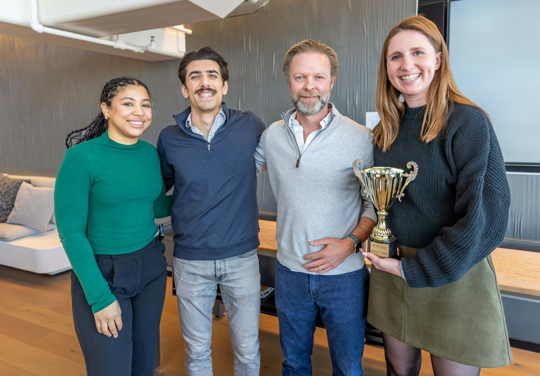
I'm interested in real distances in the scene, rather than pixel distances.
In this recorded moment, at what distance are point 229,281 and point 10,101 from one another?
5141 mm

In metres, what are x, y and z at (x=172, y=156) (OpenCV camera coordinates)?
(-0.42, -0.14, 1.61)

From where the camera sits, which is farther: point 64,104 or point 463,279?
point 64,104

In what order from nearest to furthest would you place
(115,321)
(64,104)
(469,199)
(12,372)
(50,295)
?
1. (469,199)
2. (115,321)
3. (12,372)
4. (50,295)
5. (64,104)

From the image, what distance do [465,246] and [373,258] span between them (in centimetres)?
28

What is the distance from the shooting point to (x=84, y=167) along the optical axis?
4.25 feet

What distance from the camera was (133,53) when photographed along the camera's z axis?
3.39 m

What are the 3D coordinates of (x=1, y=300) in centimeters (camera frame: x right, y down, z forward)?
(-231, 97, 318)

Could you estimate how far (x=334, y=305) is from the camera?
144cm

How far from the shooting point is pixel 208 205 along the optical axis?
61.6 inches

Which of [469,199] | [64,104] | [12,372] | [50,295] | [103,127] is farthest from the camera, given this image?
[64,104]

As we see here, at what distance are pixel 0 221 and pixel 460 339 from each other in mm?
4696

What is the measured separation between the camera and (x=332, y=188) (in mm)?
1437

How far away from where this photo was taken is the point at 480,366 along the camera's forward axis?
1120 millimetres

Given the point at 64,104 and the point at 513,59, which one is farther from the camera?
the point at 64,104

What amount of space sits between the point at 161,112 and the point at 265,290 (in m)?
2.30

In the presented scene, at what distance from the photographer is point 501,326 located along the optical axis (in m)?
1.10

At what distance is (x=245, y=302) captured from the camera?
64.7 inches

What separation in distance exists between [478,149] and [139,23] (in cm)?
247

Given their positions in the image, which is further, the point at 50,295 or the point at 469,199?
the point at 50,295

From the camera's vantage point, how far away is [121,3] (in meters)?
2.38

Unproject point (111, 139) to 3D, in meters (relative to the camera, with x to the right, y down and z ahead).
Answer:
(-0.61, -0.18, 1.42)

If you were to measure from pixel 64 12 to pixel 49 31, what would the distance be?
22cm
